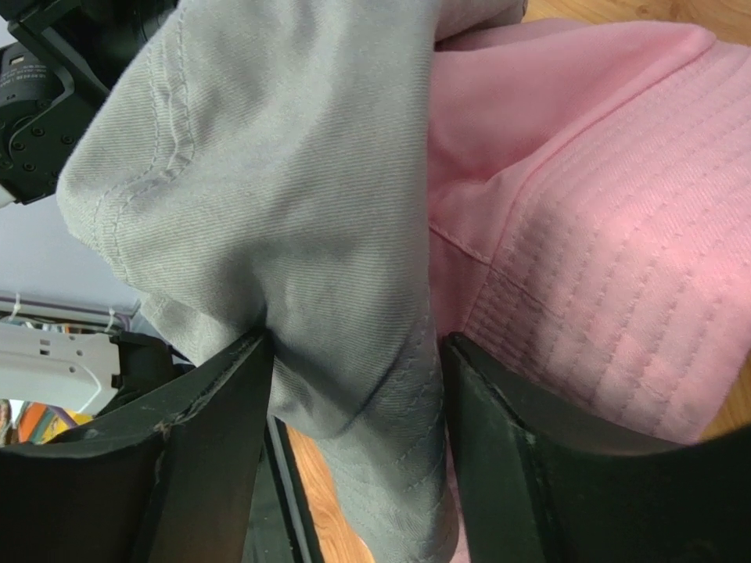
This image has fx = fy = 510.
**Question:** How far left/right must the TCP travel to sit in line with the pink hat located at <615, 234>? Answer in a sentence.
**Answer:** Taken left-right from the claw, the pink hat located at <615, 234> is located 6.3 cm to the right.

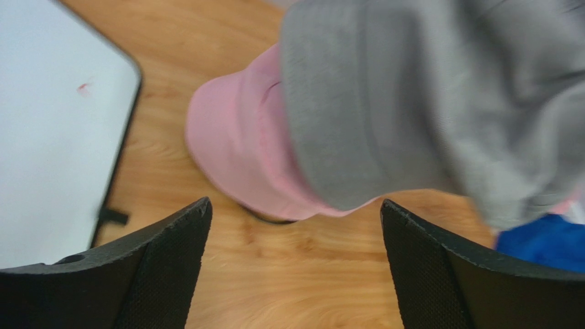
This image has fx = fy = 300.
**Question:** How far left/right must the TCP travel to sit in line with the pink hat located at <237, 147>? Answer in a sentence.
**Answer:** Taken left-right from the claw, the pink hat located at <237, 147> is located 5.0 cm to the left.

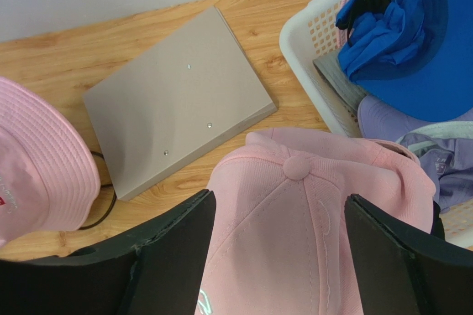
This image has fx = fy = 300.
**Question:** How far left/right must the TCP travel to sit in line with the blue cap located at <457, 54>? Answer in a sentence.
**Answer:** Taken left-right from the claw, the blue cap located at <457, 54> is located 22.6 cm to the right.

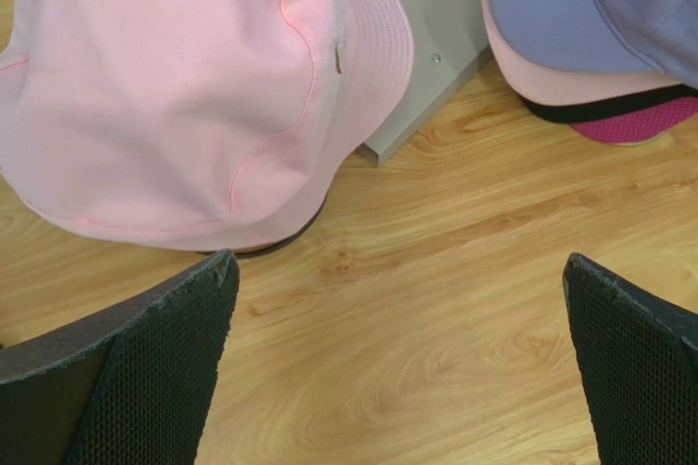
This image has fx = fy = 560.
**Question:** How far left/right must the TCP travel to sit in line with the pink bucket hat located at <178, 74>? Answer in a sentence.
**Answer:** Taken left-right from the claw, the pink bucket hat located at <178, 74> is located 8.6 cm to the left.

